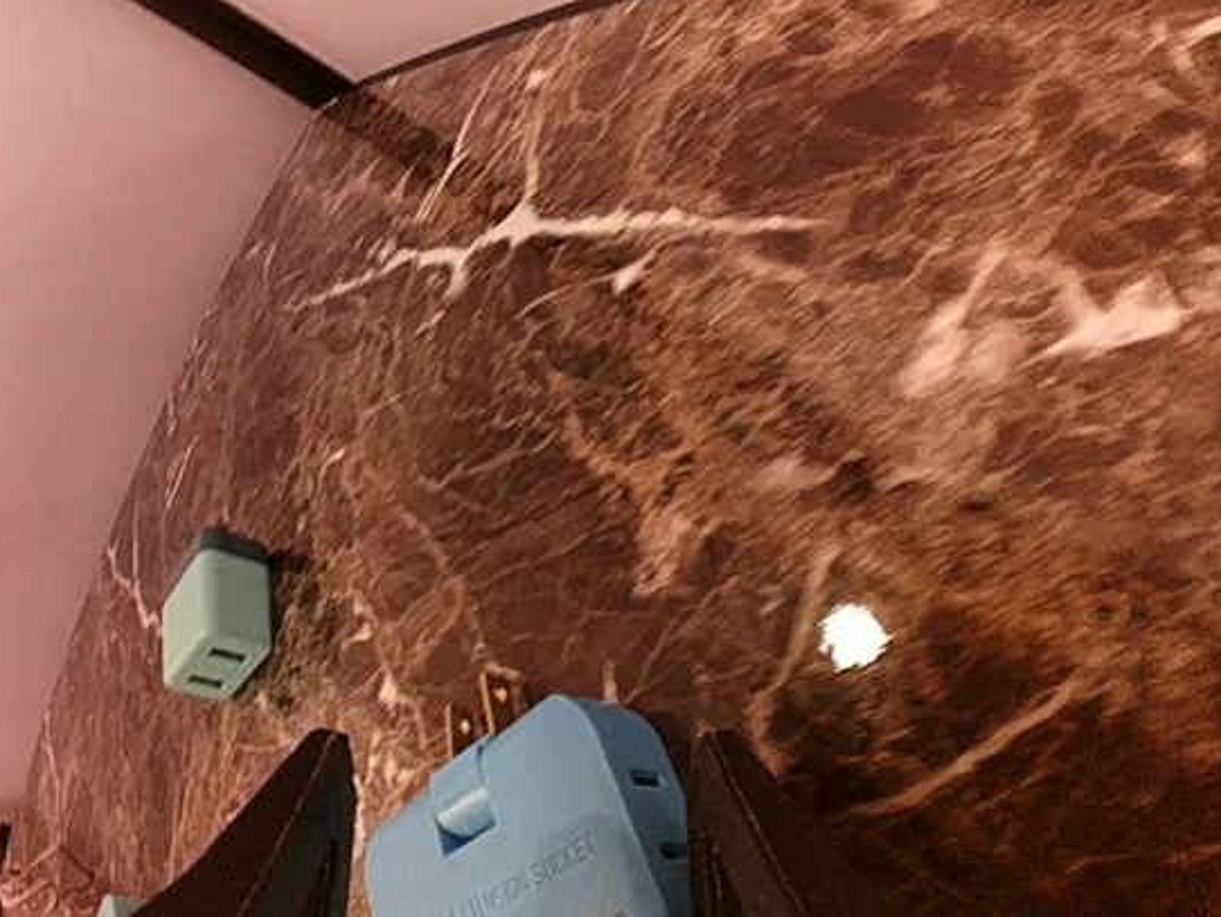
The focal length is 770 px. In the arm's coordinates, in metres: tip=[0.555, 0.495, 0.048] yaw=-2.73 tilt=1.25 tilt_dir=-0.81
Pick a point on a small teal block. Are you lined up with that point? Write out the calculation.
Small teal block: pixel (219, 602)
Going straight down, the gripper lands at: (601, 779)
Gap right in the image ≈ -0.145 m
Gap up in the image ≈ 0.065 m
Image right, in the arm's axes = (cos(yaw), sin(yaw)) = (cos(-2.73), sin(-2.73)) = (-0.916, -0.400)
Image up, in the arm's axes = (-sin(yaw), cos(yaw)) = (0.400, -0.916)
Move = gap right × image right + gap up × image up = -0.145 × (-0.916, -0.400) + 0.065 × (0.400, -0.916) = (0.159, -0.002) m
Goal = tip + move = (0.555, 0.495) + (0.159, -0.002) = (0.714, 0.493) m
Distance to move = √(0.159² + (-0.002)²) = 0.159 m
Lined up (within 0.02 m)? 0.159 ≥ 0.02, so no
